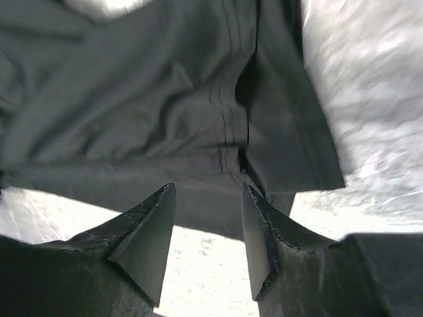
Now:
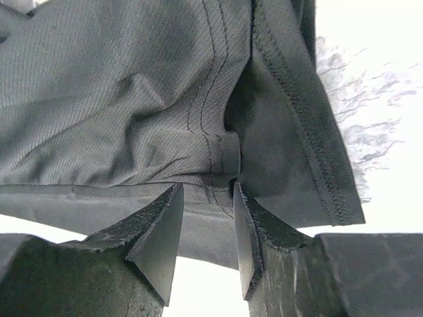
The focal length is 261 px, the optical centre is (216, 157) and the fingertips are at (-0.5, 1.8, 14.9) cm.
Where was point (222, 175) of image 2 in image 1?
[234, 146]
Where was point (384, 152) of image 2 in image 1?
[360, 128]
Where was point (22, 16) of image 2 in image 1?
[98, 25]
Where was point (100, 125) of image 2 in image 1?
[142, 104]
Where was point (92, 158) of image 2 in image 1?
[131, 135]
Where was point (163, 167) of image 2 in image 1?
[187, 140]
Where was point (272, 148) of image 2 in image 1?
[273, 124]
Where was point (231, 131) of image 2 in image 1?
[241, 107]
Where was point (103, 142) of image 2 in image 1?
[142, 120]
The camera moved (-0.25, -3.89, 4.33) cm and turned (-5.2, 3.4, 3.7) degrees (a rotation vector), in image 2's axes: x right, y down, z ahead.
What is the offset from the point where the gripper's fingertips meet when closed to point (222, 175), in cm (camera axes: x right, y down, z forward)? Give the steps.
In image 1: (234, 146)
Lens distortion: small
Corrected for the turn = (234, 146) rotated by (5.2, -3.4, -3.7) degrees = (217, 122)
Parallax in y = 122 - 175 = -53 px
Pixels from centre = 122 - 157 = -35 px
Depth = (focal length * move down - pixels from centre * move ahead) / parallax = (261 * (-3.89) - (-35) * 4.33) / (-53) = (-1015.29 - (-151.55)) / (-53) = -863.74 / (-53) = 16.3 cm
Right of the camera = (x - centre x) * depth / focal length = (222 - 216) * 16.3 / 261 = 0.4 cm
Down from the camera = (y - centre y) * depth / focal length = (175 - 157) * 16.3 / 261 = 1.1 cm
From the fingertips = (right, down, depth) - fingertips = (0.4, 1.1, 16.3) - (-0.5, 1.8, 14.9) = (0.9, -0.7, 1.4) cm
Would the fingertips close on that exact spot? maybe
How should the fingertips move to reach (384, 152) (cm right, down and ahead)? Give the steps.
In image 1: (360, 128)
Lens distortion: small
Corrected for the turn = (360, 128) rotated by (5.2, -3.4, -3.7) degrees = (340, 96)
Parallax in y = 96 - 152 = -56 px
Pixels from centre = 96 - 157 = -61 px
Depth = (focal length * move down - pixels from centre * move ahead) / parallax = (261 * (-3.89) - (-61) * 4.33) / (-56) = (-1015.29 - (-264.13)) / (-56) = -751.16 / (-56) = 13.4 cm
Right of the camera = (x - centre x) * depth / focal length = (384 - 216) * 13.4 / 261 = 8.6 cm
Down from the camera = (y - centre y) * depth / focal length = (152 - 157) * 13.4 / 261 = -0.3 cm
From the fingertips = (right, down, depth) - fingertips = (8.6, -0.3, 13.4) - (-0.5, 1.8, 14.9) = (9.1, -2.1, -1.5) cm
Would the fingertips close on that exact spot? no
